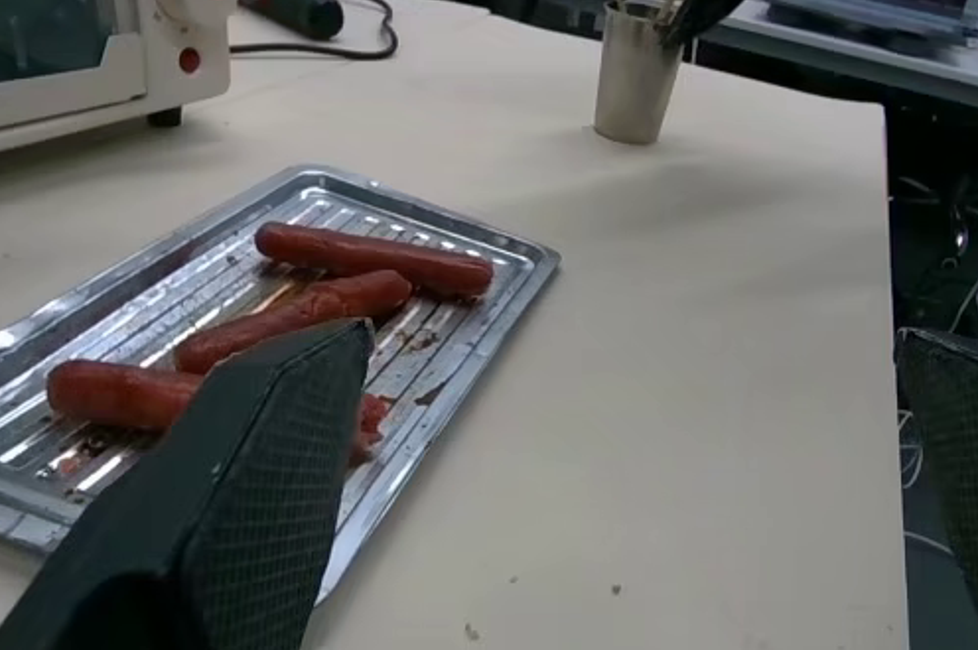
1. The cup is how far from the camera?
(a) 92.5 cm (b) 50.6 cm
(b)
2. width of the cup?
(a) 1.8 cm (b) 8.7 cm (c) 3.0 cm (d) 5.1 cm
(d)
3. How much length does the cup have?
(a) 19.0 cm (b) 8.8 cm (c) 40.6 cm
(b)
